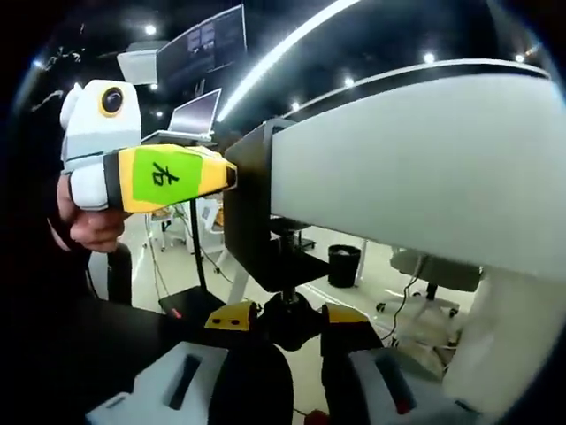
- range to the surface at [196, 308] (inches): 33.1
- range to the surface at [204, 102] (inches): 26.3
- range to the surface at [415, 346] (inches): 23.8
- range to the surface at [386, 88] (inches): 106.2
